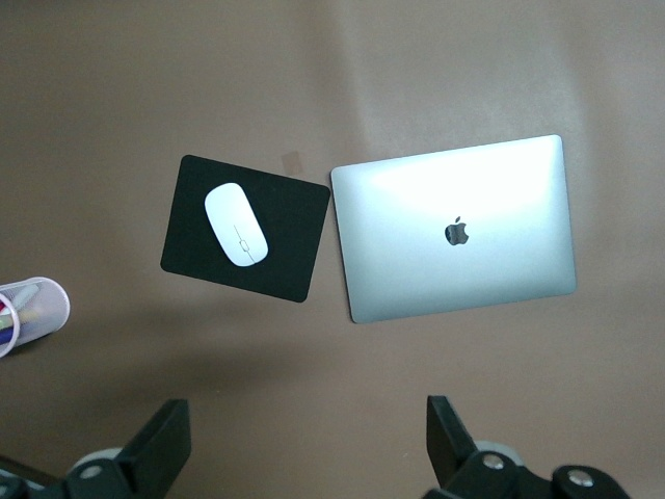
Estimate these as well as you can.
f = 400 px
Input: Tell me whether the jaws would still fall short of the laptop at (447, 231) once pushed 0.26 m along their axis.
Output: yep
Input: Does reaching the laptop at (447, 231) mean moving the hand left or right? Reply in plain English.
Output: To line up with the laptop at (447, 231), the gripper must shift right.
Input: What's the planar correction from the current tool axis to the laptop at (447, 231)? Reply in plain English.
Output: The sideways and vertical offset from the gripper's axis to the laptop at (447, 231) is 0.156 m to the right and 0.060 m up.
